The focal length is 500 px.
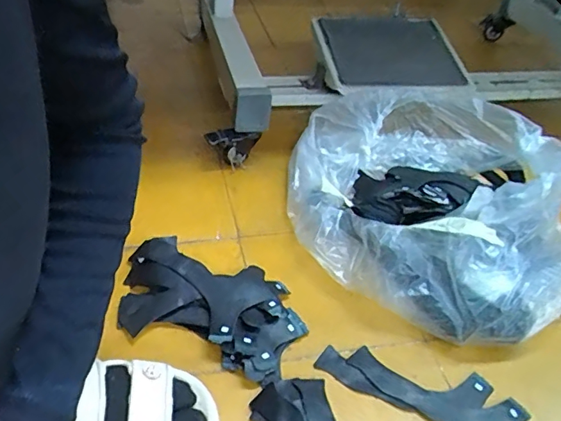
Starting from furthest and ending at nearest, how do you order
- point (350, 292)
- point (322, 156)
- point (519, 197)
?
point (322, 156) → point (350, 292) → point (519, 197)

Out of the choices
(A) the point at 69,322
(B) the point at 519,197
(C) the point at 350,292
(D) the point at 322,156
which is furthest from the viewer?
(D) the point at 322,156

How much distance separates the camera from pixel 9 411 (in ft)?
0.934

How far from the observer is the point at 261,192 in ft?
2.488

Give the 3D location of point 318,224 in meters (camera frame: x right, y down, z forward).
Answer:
(0.050, 0.018, 0.665)

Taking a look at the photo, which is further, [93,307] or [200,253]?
[200,253]

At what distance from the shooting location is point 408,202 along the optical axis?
0.675m

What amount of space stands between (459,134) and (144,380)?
21.28 inches

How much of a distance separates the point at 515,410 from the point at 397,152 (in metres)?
0.373

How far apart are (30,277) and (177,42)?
0.936m

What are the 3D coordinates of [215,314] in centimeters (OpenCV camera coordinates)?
(-7.7, 12.2, 58.6)

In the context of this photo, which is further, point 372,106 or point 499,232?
point 372,106

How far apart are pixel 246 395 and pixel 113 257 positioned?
0.886 feet

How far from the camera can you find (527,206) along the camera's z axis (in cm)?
58.6

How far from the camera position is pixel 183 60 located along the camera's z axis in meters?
1.110

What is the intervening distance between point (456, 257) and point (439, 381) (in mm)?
141

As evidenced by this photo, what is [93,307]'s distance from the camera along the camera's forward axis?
32.1 centimetres

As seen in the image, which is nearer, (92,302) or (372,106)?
(92,302)

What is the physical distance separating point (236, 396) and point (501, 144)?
49.3 centimetres

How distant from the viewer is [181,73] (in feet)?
3.630

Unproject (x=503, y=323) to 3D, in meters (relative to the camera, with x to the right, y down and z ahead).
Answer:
(0.251, 0.127, 0.582)

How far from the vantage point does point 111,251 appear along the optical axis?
13.52 inches

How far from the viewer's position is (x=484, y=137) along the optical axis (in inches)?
28.28
